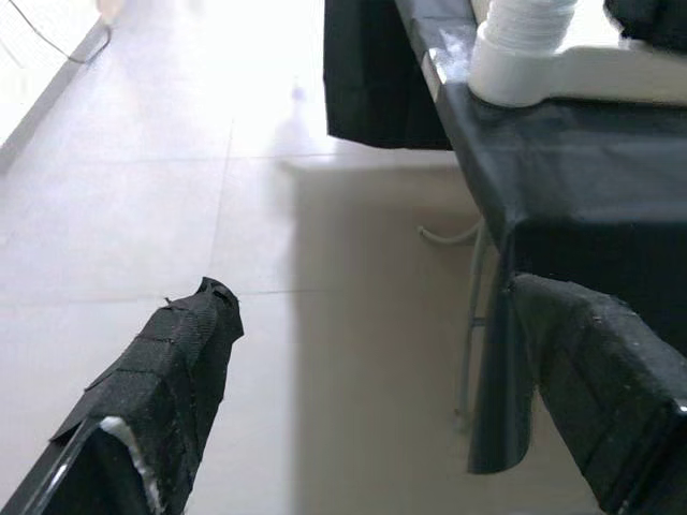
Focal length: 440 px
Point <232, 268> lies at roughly 104 cm from the camera.
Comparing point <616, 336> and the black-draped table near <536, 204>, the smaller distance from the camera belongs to point <616, 336>.
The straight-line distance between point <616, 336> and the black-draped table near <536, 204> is 18 cm.
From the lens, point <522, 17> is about 26 cm away.
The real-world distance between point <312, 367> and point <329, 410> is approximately 9 cm.
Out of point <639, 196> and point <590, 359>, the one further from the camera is point <639, 196>.
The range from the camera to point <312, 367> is 89 cm.
